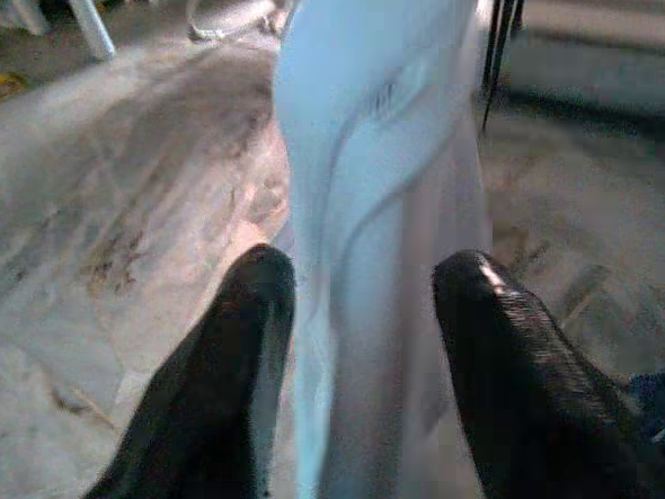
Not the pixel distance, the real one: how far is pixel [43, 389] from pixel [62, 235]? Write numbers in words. Thirty-six centimetres.
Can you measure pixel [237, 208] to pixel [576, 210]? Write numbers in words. Seventy-three centimetres.
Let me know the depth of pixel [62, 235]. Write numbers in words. Ninety-nine centimetres.
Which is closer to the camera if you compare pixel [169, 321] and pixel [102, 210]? Pixel [169, 321].
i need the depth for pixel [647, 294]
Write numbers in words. Eighty-three centimetres.
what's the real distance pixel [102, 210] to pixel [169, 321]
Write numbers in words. Thirty-seven centimetres.
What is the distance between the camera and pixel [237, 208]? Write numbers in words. One hundred two centimetres.
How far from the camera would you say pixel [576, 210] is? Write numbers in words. Ninety-five centimetres.
